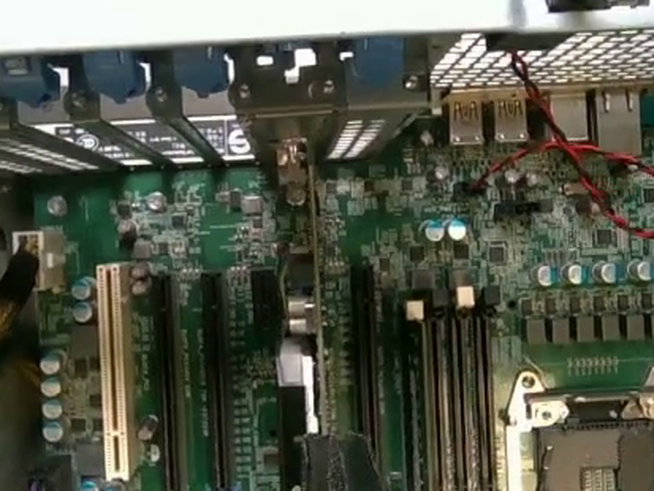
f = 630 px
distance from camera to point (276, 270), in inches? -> 10.1in
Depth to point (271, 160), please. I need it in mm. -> 250mm
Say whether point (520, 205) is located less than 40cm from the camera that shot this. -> Yes
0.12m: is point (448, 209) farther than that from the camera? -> Yes
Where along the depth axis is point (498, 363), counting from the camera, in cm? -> 26.7cm
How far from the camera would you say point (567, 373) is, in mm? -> 269mm
